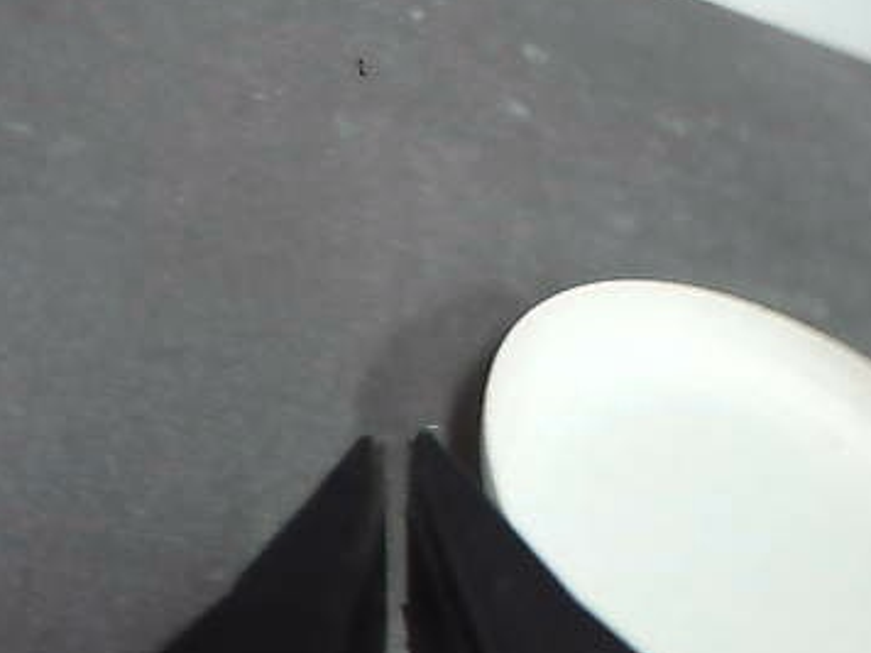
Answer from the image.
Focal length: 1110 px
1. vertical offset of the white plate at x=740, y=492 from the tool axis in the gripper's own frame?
You'd move 13.0 centimeters down.
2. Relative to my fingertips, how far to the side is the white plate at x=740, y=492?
Best guess: 10.3 centimeters to the right.
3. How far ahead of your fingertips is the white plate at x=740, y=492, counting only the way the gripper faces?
About 18.0 centimeters along the axis.
